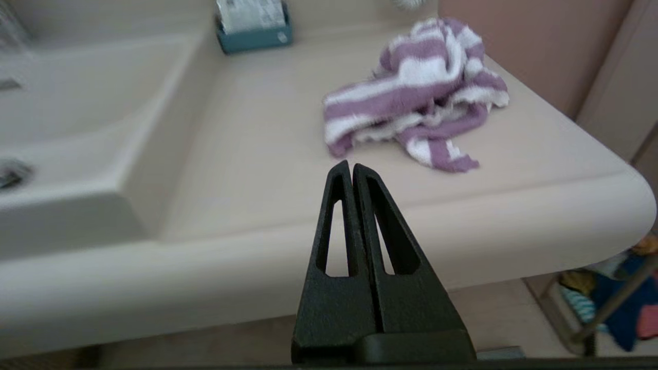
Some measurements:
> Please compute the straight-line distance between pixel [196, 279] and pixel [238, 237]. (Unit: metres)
0.044
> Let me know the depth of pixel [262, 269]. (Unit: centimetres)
24.6
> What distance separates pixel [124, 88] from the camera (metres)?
0.488
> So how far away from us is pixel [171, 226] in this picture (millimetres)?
280
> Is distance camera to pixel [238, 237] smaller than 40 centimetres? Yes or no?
Yes.
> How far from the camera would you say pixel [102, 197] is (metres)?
0.238
